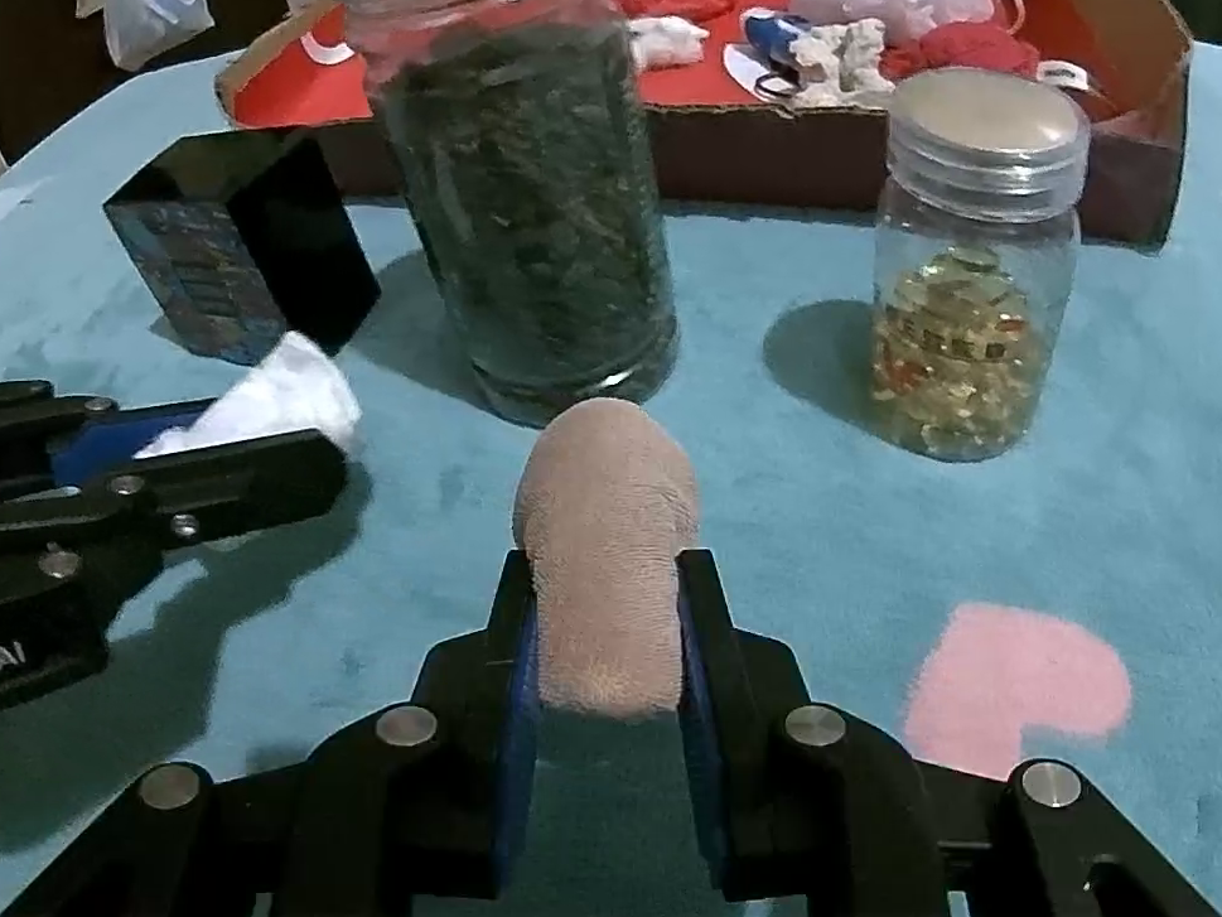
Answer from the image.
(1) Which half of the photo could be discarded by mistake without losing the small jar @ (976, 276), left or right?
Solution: left
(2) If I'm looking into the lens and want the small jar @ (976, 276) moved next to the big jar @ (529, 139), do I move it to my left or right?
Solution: right
